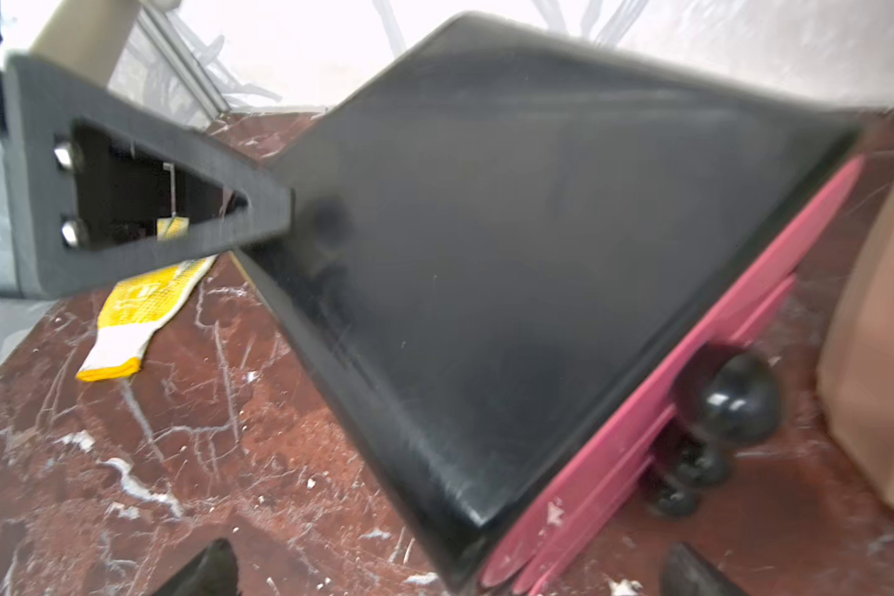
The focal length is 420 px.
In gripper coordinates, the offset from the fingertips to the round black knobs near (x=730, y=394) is 0.082 m to the right, 0.016 m up and 0.037 m forward.
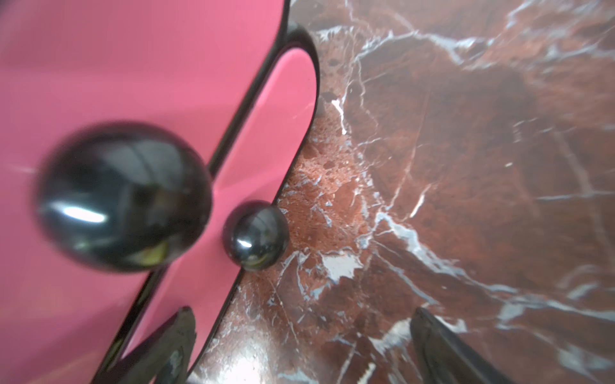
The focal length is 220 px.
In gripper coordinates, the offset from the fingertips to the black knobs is 0.020 m to the left, 0.032 m up and 0.013 m forward.
